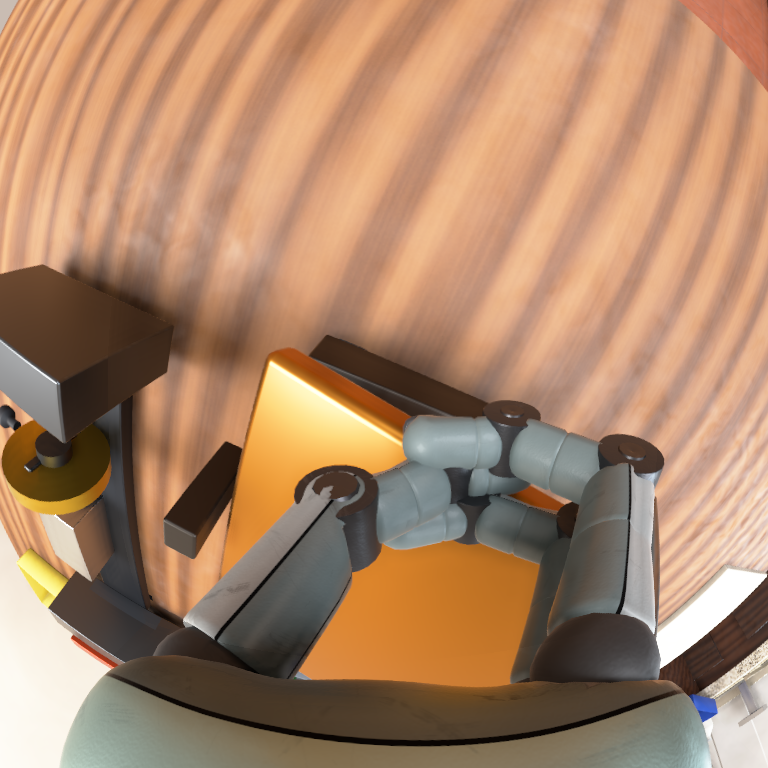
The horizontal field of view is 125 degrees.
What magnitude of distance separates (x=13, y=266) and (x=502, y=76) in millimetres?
505

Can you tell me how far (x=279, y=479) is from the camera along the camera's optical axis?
0.460ft

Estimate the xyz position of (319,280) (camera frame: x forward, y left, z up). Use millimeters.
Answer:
(222, 42, 68)

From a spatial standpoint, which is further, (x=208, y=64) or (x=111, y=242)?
(x=111, y=242)

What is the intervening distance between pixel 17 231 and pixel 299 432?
0.420 metres

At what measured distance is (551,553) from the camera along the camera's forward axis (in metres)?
0.073

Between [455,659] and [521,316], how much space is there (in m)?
0.209

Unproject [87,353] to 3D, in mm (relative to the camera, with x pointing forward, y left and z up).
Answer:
(145, 163, 17)

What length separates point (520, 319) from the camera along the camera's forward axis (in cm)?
22.3

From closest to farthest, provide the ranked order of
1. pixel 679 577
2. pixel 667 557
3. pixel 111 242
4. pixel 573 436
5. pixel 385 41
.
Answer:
pixel 573 436 < pixel 385 41 < pixel 111 242 < pixel 667 557 < pixel 679 577

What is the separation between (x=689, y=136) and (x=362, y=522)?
34.3cm

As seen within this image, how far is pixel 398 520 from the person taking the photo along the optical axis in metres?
0.079

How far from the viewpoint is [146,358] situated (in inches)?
7.70

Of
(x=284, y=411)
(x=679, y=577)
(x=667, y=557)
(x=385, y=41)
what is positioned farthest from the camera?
(x=679, y=577)

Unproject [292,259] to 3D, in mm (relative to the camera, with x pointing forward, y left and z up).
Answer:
(218, 61, 82)

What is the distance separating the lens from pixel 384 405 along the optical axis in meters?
0.126

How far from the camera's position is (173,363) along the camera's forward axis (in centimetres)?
25.2

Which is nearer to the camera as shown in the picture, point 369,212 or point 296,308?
point 369,212

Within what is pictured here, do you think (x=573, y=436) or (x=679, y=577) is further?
(x=679, y=577)

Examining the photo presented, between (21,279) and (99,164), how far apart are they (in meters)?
0.116

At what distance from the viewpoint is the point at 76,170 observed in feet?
0.615

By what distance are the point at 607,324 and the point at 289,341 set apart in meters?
0.231

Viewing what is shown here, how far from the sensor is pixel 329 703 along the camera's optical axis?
2.5cm
